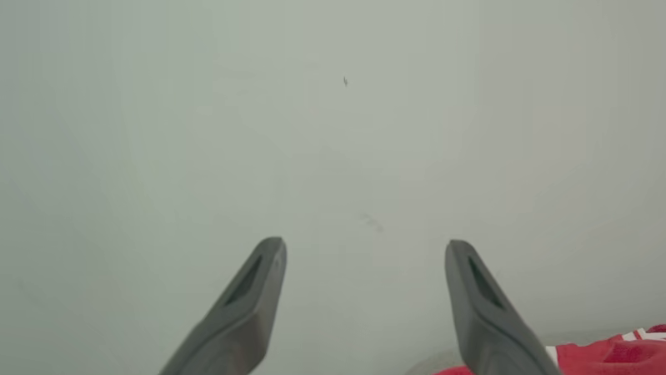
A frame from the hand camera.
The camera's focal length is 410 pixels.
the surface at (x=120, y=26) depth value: 45.1 centimetres
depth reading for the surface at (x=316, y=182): 48.3 centimetres
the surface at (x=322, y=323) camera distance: 52.2 centimetres
